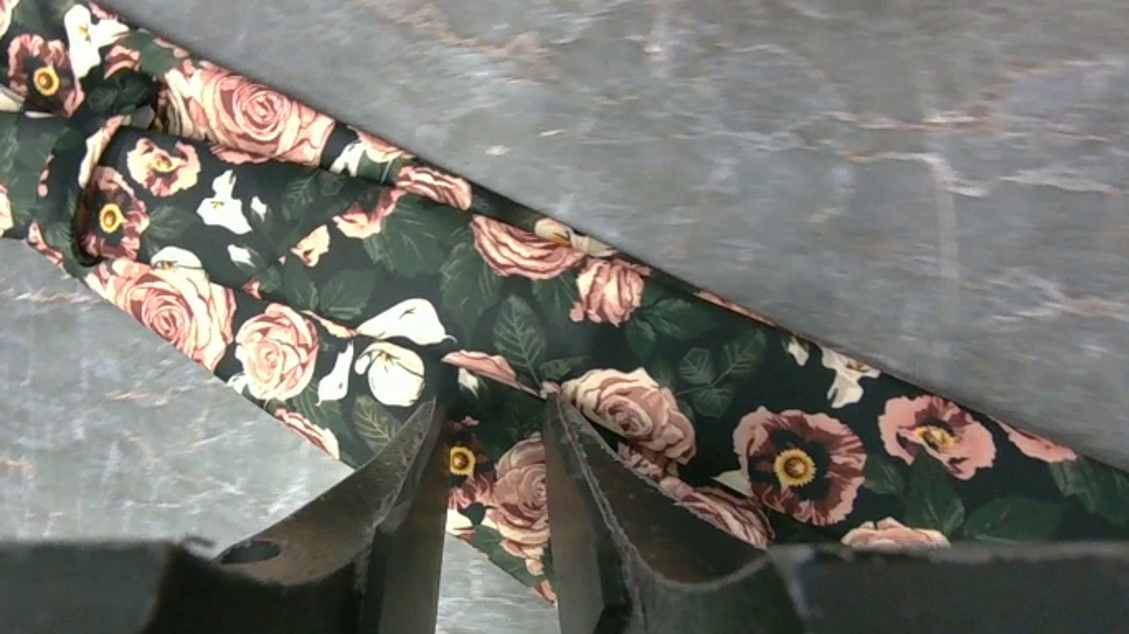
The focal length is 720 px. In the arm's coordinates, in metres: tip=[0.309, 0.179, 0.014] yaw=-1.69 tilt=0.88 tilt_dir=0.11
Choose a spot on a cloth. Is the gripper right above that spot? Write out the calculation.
Cloth: at (355, 283)
Going straight down, the gripper lands at: (499, 414)
Offset right in the image ≈ -0.032 m
Offset up in the image ≈ 0.028 m
Image right, in the arm's axes = (cos(yaw), sin(yaw)) = (cos(-1.69), sin(-1.69)) = (-0.119, -0.993)
Image up, in the arm's axes = (-sin(yaw), cos(yaw)) = (0.993, -0.119)
Move = offset right × image right + offset up × image up = -0.032 × (-0.119, -0.993) + 0.028 × (0.993, -0.119) = (0.032, 0.028) m
New position = tip + move = (0.309, 0.179) + (0.032, 0.028) = (0.341, 0.207) m
Distance to move = √(0.032² + 0.028²) = 0.043 m
Lined up (within 0.02 m)? 0.043 ≥ 0.02, so no
